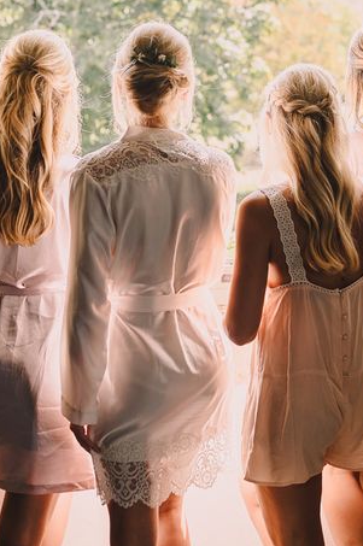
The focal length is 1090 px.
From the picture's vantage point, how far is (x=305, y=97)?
2.34 metres

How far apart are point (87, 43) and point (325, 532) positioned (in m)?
7.20

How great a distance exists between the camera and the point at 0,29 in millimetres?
9865

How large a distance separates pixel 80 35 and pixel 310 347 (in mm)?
7745

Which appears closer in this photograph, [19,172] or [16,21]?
[19,172]

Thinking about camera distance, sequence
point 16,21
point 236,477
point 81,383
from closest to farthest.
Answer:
1. point 81,383
2. point 236,477
3. point 16,21

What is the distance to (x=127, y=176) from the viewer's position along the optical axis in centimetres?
229

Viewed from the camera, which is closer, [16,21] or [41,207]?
[41,207]

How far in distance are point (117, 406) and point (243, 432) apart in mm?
317

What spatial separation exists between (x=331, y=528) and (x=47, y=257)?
1.05m

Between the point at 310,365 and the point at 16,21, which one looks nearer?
the point at 310,365

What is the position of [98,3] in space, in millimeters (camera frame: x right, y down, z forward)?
(-747, -2419, 9623)

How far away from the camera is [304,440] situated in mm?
2448

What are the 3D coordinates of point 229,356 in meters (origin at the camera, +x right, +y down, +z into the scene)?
(0.11, 0.19, 2.62)

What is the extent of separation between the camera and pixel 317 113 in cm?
232

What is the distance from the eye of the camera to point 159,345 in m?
2.39

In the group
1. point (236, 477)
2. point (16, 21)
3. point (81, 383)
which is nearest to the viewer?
point (81, 383)

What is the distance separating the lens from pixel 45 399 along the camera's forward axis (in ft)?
8.20

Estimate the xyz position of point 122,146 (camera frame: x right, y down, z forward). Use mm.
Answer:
(-126, -271, 2324)

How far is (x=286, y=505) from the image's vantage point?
2.48 meters

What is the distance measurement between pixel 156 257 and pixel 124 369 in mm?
257

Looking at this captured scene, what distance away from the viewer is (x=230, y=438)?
256 cm

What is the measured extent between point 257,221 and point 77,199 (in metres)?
0.39
